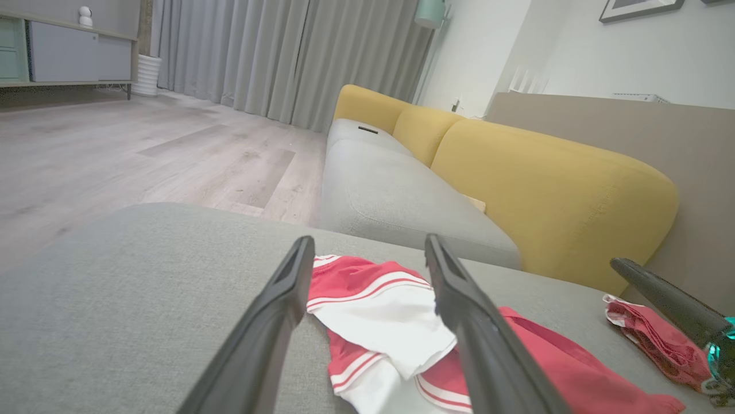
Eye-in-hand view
I want the one farther from the camera, the point at (487, 156) or the point at (252, 33). Return JSON. -> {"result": "point at (252, 33)"}
What's the length of the vector from the point at (76, 342) to the point at (252, 33) in inches? Return JSON. -> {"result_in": 150.6}
Need depth of the point at (492, 186) from the camera. [inches] Return JSON. -> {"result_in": 44.2}
distance the point at (492, 186) and the point at (233, 96)
[inches] Return JSON. -> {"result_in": 132.6}
Say which is nearer to the lens: the point at (76, 342) or the point at (233, 96). Return JSON. -> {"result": "point at (76, 342)"}
So how far away from us is the point at (82, 194) in this picture in inches? Return JSON. -> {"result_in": 38.1}
Measure the point at (487, 156) to the point at (571, 118), straight line. [inches] Return JSON. -> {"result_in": 15.8}
